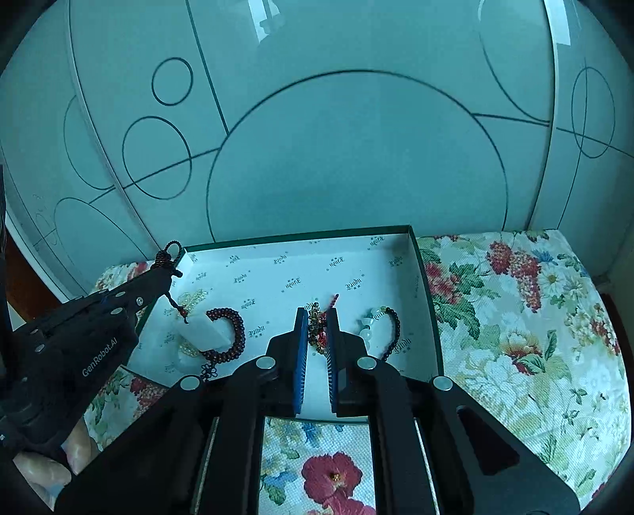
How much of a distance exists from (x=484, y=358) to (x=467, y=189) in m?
0.232

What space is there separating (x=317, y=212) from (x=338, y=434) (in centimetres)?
28.0

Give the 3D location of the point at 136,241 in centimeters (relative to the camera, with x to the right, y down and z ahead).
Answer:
(-40.1, -3.3, 43.3)

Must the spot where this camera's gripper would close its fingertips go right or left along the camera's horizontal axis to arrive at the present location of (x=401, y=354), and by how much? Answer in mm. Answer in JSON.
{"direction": "right", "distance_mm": 75}

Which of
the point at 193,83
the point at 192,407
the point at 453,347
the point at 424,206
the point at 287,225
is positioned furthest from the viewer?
the point at 287,225

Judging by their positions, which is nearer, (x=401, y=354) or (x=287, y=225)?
(x=401, y=354)

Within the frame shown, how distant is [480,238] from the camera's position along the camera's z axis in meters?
0.283

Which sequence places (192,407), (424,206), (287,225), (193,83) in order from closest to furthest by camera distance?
(192,407) → (193,83) → (424,206) → (287,225)

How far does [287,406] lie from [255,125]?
0.297 meters

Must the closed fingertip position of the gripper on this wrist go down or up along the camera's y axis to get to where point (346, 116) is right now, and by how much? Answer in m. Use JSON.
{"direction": "up", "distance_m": 0.199}

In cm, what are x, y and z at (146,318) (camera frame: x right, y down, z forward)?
(-22.4, 8.2, 25.5)

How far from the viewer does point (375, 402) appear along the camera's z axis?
62 millimetres

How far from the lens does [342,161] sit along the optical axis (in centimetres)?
29.1

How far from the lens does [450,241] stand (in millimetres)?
291

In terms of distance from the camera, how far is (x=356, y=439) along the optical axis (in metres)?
0.154

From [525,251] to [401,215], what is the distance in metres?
0.196

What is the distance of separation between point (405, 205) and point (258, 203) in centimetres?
21.2

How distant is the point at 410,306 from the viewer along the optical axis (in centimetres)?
23.5

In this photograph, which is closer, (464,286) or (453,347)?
(453,347)

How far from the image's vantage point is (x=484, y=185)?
283 mm

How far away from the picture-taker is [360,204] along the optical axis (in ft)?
1.087

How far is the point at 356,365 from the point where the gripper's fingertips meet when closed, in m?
0.054

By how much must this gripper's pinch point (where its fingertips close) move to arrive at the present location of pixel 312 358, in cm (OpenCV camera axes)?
(-0.6, 6.1, 8.8)

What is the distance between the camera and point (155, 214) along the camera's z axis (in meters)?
0.376

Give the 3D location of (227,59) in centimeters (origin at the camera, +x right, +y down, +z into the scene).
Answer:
(-10.6, -23.0, 20.3)

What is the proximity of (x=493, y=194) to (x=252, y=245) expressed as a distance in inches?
14.30

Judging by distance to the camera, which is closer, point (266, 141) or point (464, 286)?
point (464, 286)
